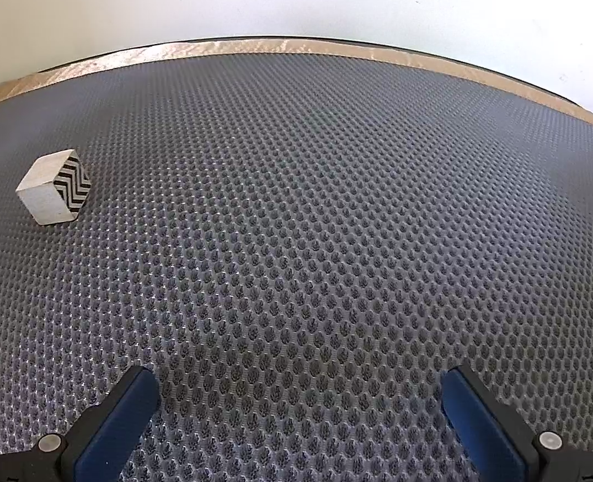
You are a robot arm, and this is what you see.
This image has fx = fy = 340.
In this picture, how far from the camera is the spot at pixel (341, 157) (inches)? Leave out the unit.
7.6
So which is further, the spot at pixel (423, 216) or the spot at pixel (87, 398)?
spot at pixel (423, 216)
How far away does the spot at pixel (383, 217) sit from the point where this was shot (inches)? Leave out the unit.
6.3
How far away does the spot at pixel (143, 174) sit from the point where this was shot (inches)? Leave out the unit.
7.3
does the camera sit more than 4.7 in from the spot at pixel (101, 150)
Yes.
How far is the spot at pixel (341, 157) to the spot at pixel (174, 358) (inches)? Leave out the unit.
5.5
